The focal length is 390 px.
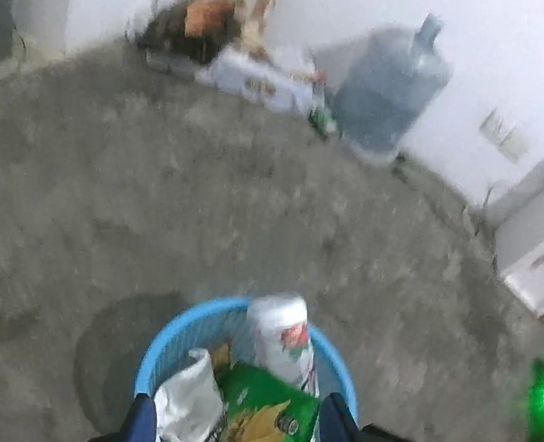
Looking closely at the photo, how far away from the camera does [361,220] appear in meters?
0.961

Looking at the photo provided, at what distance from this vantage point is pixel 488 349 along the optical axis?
898mm

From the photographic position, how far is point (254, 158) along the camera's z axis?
36.98 inches

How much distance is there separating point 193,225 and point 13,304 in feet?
1.192

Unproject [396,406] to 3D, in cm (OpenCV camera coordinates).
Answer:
(25.2, 34.6, 67.4)

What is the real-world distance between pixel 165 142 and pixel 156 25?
1.223 feet

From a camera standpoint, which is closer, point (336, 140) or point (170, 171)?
point (170, 171)

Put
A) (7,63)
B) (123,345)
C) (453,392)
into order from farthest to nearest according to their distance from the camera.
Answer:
(7,63)
(453,392)
(123,345)

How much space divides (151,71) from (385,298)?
862 mm

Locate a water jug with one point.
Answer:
(392, 92)

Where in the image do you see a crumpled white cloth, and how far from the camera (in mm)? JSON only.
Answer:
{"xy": [185, 410], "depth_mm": 379}

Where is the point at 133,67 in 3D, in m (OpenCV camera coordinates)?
(-0.375, -0.461, 1.021)

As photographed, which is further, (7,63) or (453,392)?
(7,63)

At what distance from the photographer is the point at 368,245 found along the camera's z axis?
0.914 metres

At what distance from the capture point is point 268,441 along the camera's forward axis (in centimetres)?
31.3

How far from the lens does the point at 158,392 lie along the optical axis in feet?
1.231

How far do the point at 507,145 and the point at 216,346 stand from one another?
119.3 centimetres

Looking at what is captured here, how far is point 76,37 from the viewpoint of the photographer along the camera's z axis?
0.962m

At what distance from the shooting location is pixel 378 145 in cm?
115.0

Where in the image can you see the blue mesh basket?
(169, 343)
